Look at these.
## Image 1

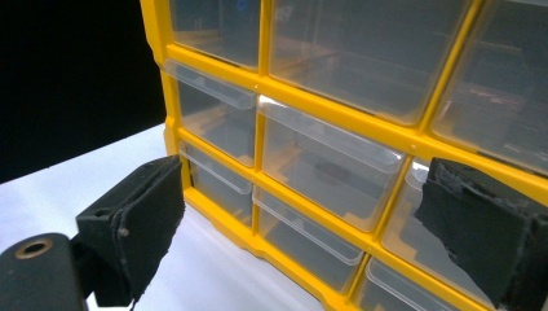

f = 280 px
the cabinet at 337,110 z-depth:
19 cm
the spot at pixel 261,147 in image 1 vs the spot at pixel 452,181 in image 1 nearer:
the spot at pixel 452,181 in image 1
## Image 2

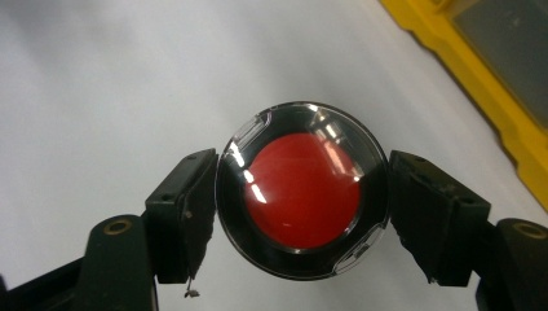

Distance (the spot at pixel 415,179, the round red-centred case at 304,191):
3 cm
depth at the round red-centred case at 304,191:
8 cm
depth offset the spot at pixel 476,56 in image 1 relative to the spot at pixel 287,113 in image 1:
-8 cm
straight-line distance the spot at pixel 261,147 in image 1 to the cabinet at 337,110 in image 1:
9 cm
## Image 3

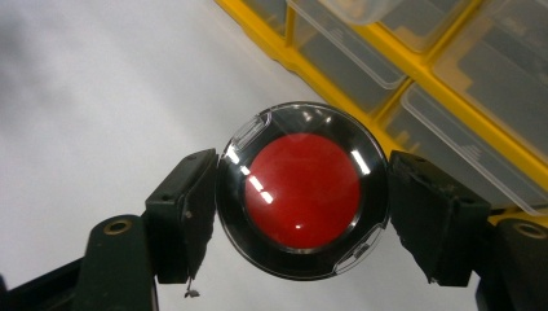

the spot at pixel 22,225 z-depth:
26 cm
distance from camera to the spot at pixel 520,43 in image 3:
13 cm
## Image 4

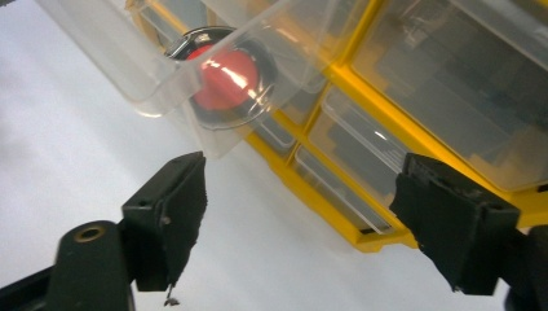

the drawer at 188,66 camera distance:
7 cm
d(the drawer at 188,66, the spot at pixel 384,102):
13 cm
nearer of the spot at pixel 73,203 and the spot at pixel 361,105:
the spot at pixel 361,105
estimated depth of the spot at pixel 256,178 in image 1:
27 cm
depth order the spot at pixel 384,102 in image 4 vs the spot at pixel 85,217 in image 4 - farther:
the spot at pixel 85,217 in image 4
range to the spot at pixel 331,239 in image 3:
9 cm
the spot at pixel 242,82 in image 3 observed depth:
31 cm
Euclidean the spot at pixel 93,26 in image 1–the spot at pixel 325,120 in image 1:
96 cm
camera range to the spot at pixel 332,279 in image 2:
19 cm
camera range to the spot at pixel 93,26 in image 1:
86 cm
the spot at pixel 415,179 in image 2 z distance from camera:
8 cm
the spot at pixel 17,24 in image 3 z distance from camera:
33 cm
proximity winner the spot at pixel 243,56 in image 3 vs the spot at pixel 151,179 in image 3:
the spot at pixel 151,179 in image 3
